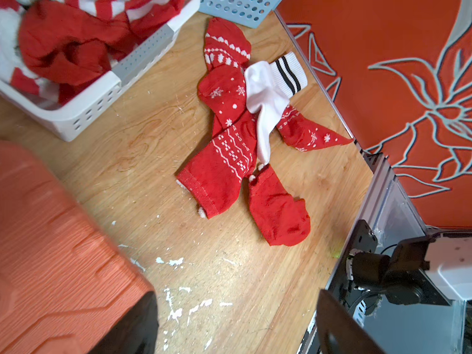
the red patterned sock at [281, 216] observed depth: 33.6 cm.
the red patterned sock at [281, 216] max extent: 13.2 cm.
